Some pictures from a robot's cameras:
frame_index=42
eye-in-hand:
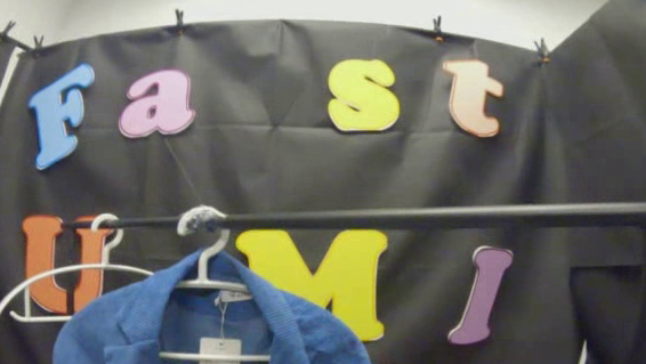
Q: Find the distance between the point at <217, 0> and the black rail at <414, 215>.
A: ~186.4 cm
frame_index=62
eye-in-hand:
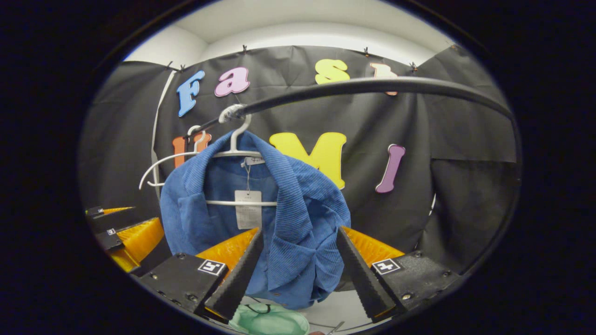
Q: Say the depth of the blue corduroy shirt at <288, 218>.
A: ~19.0 cm
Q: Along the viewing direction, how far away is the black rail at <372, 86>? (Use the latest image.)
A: ~9.3 cm
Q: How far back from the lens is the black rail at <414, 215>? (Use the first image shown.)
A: ~25.5 cm
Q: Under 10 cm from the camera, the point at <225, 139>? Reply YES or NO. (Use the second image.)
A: NO
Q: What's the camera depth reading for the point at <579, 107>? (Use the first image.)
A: ~89.0 cm
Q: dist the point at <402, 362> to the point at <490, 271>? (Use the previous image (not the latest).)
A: ~33.7 cm
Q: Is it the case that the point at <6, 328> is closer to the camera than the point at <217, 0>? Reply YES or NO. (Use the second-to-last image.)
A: YES
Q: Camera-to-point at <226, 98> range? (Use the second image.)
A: ~60.6 cm
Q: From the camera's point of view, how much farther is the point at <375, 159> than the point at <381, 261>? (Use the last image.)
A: ~58.5 cm
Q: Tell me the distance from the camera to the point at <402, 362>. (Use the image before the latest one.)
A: ~76.1 cm
